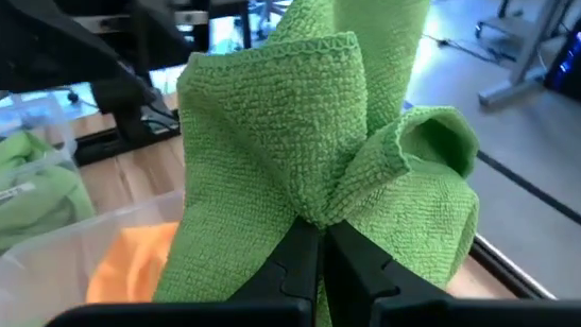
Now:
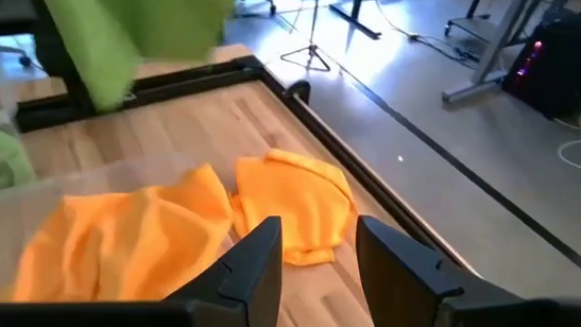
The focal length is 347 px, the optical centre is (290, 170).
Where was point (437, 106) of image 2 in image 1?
[474, 110]
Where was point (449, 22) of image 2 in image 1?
[480, 23]
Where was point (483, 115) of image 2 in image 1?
[526, 115]
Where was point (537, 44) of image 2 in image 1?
[579, 36]
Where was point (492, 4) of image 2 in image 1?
[524, 1]
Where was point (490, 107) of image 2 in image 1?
[532, 107]
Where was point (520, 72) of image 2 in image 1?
[563, 67]
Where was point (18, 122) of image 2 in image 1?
[76, 157]
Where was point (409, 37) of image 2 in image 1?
[439, 43]
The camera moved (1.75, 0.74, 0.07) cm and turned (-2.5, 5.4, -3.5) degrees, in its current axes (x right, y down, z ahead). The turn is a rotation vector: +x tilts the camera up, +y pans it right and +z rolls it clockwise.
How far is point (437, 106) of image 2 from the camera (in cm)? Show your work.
Match in image 1: (474, 110)
Lens distortion: small
With the camera's turn undone = (474, 110) rotated by (2.5, -5.4, 3.5) degrees = (439, 107)
Parallax in x = 439 - 437 = 2 px, too small to triangulate
Estimated depth ≈ 248.4 cm
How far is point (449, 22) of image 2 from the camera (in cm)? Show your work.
Match in image 1: (480, 23)
Lens distortion: small
With the camera's turn undone = (480, 23) rotated by (2.5, -5.4, 3.5) degrees = (451, 23)
Parallax in x = 451 - 449 = 2 px, too small to triangulate
Estimated depth ≈ 335.1 cm
